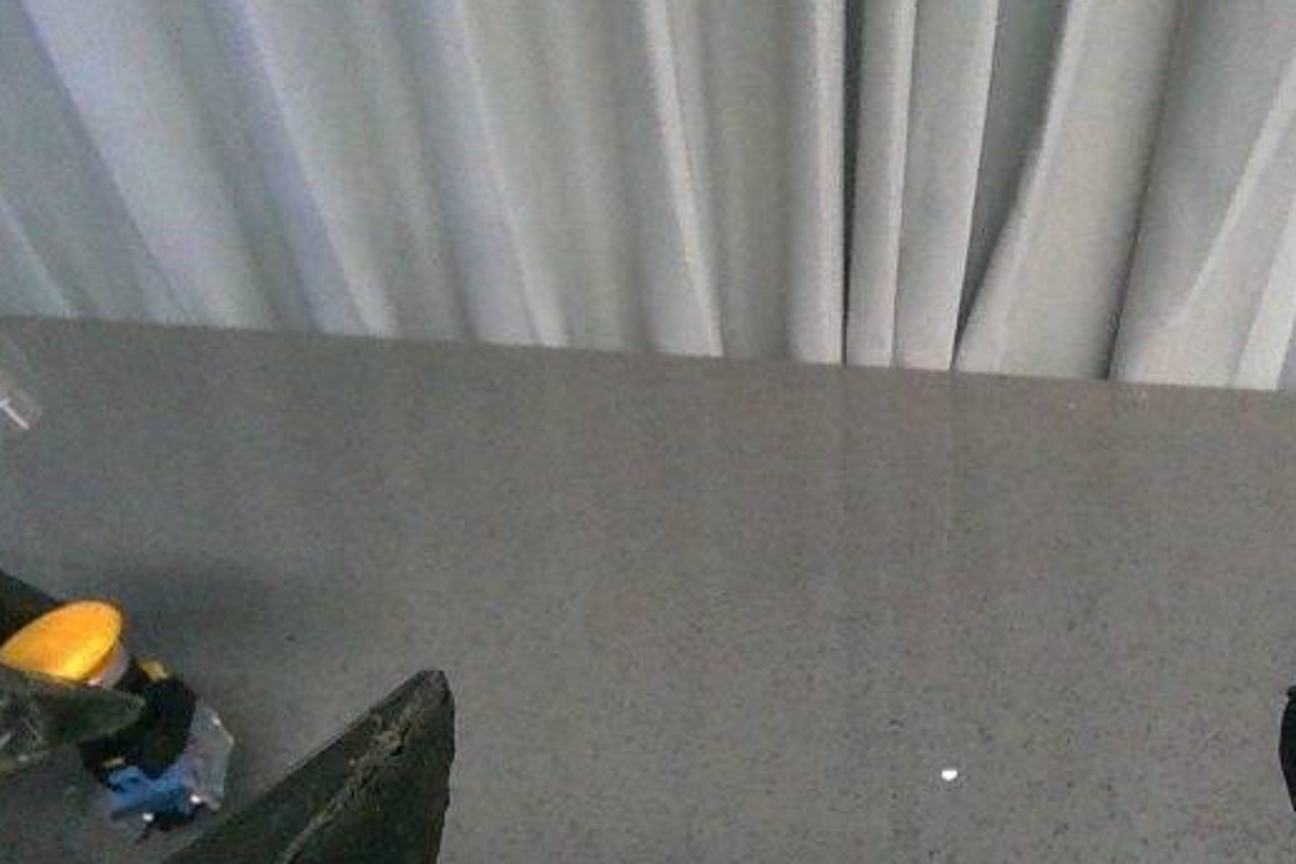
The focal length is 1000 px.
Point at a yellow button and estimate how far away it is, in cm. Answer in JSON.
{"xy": [69, 644], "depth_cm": 31.7}
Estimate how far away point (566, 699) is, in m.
0.42
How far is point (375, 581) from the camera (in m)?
0.49
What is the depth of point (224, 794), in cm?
38.3
